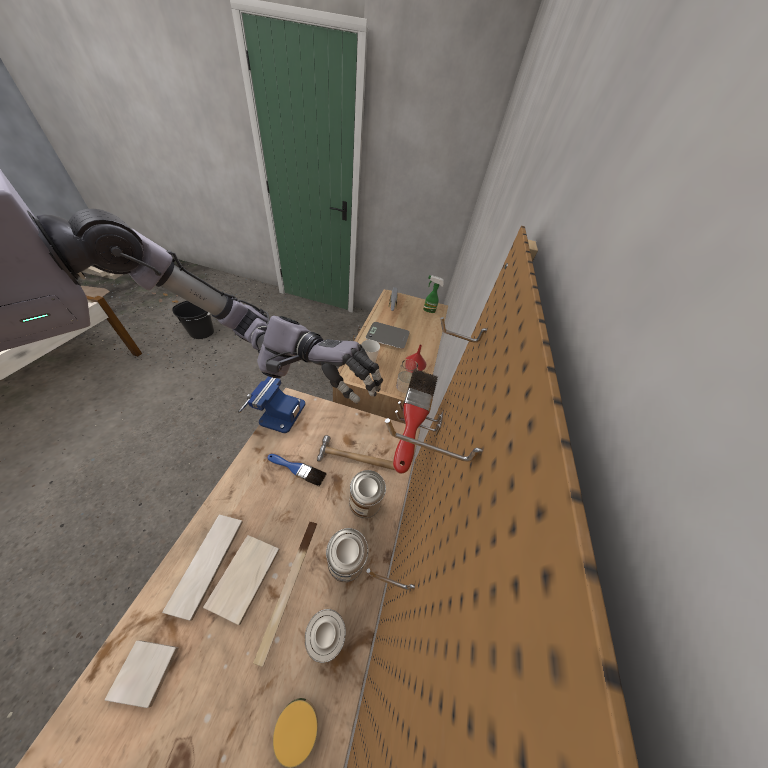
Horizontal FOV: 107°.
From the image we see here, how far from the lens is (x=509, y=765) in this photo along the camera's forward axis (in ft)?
0.331

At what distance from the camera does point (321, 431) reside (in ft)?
3.656

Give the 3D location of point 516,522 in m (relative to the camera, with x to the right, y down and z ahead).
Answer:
(0.069, 0.072, 0.145)

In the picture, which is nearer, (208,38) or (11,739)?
(11,739)

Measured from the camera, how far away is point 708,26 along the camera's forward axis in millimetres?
144

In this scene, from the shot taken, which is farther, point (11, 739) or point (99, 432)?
point (99, 432)

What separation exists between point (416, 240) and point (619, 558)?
9.259ft

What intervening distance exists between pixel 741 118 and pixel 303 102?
2.799 metres

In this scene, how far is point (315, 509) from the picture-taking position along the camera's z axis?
0.919 metres

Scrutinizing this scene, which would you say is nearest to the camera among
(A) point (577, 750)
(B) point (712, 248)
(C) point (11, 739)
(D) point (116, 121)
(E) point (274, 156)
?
(A) point (577, 750)

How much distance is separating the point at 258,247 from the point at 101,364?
179.8 cm

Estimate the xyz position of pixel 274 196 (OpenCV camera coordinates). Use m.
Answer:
(-0.989, -1.694, 2.524)

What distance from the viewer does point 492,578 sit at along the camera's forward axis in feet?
0.503

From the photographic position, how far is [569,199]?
265 millimetres

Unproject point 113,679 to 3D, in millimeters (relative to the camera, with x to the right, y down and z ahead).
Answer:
(-610, 666, 630)

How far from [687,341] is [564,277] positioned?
0.144 m

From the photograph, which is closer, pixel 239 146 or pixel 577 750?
pixel 577 750

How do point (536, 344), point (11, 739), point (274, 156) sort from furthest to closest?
point (274, 156)
point (11, 739)
point (536, 344)

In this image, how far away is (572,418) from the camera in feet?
0.529

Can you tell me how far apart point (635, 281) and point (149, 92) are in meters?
3.814

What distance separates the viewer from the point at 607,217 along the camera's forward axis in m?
0.188

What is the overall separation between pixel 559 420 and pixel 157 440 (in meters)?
2.439

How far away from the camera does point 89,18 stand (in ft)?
6.838
